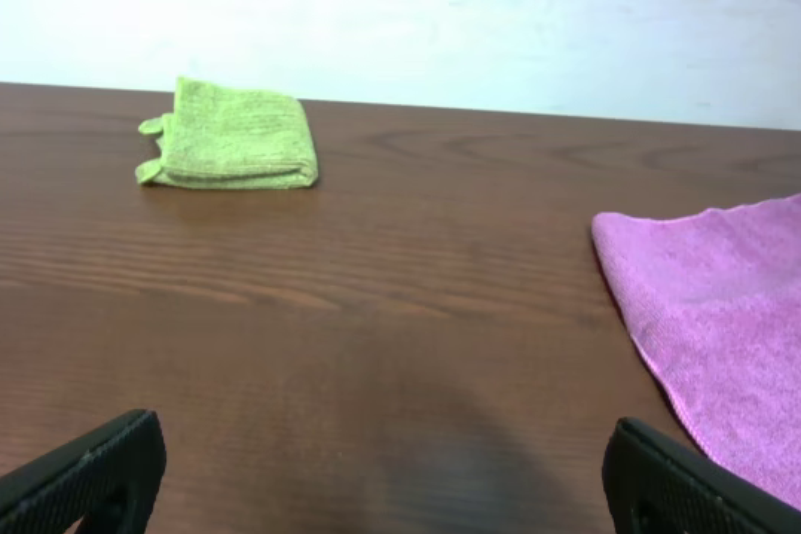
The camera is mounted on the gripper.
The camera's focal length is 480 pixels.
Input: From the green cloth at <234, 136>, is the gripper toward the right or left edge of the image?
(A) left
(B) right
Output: B
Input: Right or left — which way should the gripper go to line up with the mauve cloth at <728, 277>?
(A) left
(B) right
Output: B
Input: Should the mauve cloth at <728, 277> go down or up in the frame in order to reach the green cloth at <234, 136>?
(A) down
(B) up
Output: B
